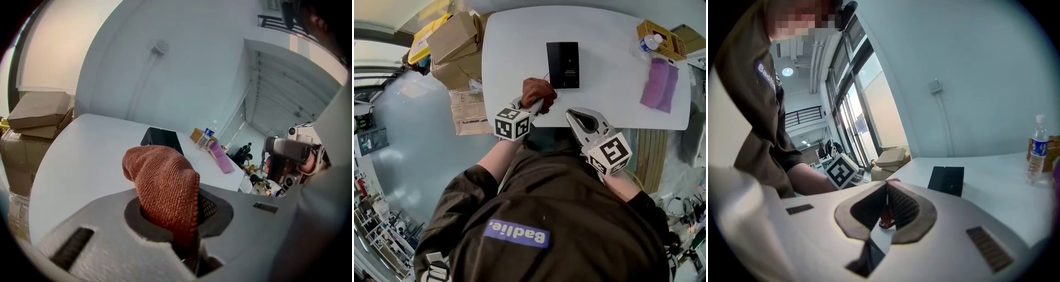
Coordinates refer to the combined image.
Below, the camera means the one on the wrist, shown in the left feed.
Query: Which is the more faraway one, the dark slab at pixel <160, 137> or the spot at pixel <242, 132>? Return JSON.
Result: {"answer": "spot at pixel <242, 132>"}
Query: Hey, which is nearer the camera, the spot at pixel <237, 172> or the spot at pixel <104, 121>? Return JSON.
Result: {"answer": "spot at pixel <104, 121>"}
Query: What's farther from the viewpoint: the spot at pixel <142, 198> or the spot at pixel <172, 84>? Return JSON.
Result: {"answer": "spot at pixel <172, 84>"}
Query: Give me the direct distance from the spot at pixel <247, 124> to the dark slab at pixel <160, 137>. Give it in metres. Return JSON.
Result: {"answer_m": 5.253}
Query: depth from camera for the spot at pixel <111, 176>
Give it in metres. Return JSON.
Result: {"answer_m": 0.169}
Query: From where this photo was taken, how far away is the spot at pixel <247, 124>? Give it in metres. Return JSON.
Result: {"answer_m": 3.639}
